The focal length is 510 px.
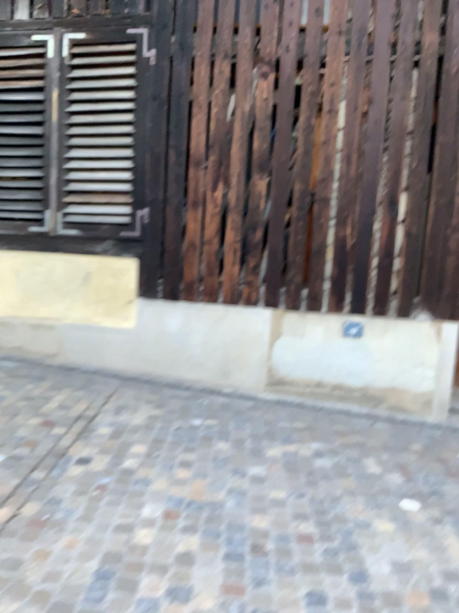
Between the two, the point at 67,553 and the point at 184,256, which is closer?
the point at 67,553

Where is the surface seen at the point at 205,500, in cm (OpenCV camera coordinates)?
(-12, 101, 261)

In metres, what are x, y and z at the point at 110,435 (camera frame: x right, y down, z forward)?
(-0.75, 0.85, 3.23)

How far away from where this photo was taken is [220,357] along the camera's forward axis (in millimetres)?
4336

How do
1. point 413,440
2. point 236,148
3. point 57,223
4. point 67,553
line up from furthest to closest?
point 57,223 > point 236,148 > point 413,440 > point 67,553

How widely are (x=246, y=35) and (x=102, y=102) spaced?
127 cm

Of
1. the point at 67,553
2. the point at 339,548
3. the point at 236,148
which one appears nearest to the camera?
the point at 67,553

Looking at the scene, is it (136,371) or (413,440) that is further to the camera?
(136,371)

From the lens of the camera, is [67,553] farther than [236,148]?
No

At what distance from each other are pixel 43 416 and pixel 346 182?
281 cm

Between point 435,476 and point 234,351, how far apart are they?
1811mm

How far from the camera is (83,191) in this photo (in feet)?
14.3

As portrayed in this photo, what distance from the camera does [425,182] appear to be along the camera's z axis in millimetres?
3979

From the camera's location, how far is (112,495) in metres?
2.56

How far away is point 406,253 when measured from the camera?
4023 mm

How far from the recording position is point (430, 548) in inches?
93.2

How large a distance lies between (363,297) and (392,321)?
0.29 metres

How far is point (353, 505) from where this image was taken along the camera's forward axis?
8.82ft

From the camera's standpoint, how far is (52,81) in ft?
14.1

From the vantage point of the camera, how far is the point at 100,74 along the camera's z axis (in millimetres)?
4219

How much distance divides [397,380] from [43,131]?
359cm

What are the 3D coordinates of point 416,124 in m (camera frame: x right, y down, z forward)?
(1.43, -1.33, 3.92)

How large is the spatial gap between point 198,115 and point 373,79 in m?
1.37
